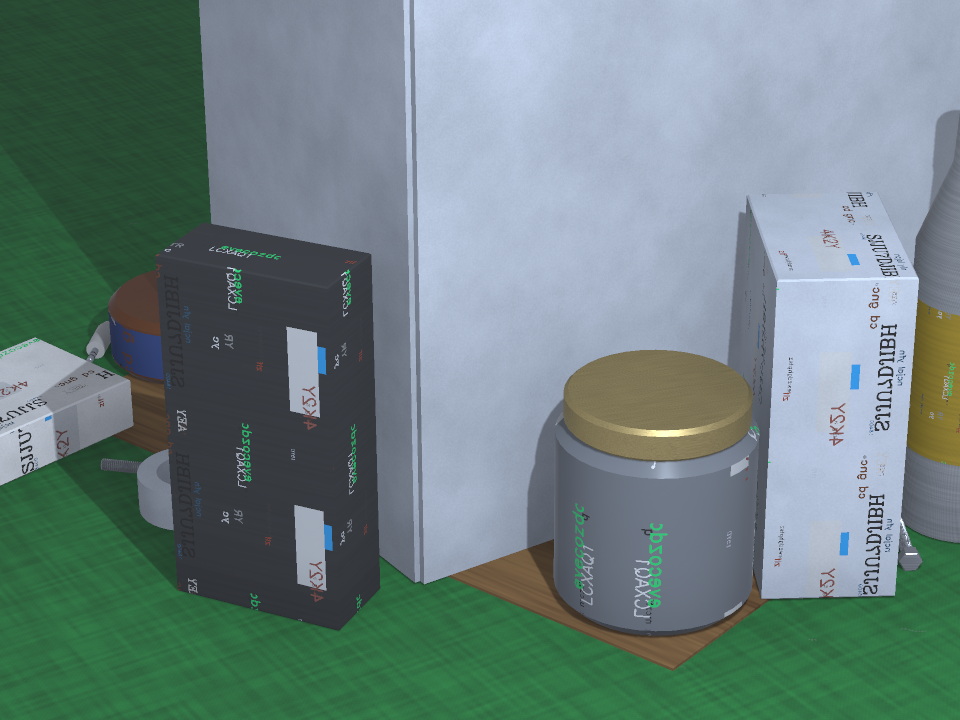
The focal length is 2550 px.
Q: Tell me the distance between the box near (827, 390) and the bolt near (907, 551).
[A] 57 mm
[B] 110 mm
A: B
Q: Tell me the distance between the spot at pixel (193, 77) and the jar near (655, 492).
[A] 5299 mm
[B] 2806 mm
[C] 1486 mm
[D] 787 mm
A: D
Q: Tell me the distance between the spot at pixel (819, 420) and the spot at pixel (144, 319).
[A] 176 mm
[B] 395 mm
[C] 264 mm
A: B
Q: Tell me the distance between the spot at pixel (817, 612) and the spot at pixel (599, 125).
[A] 776 mm
[B] 236 mm
[C] 428 mm
A: B
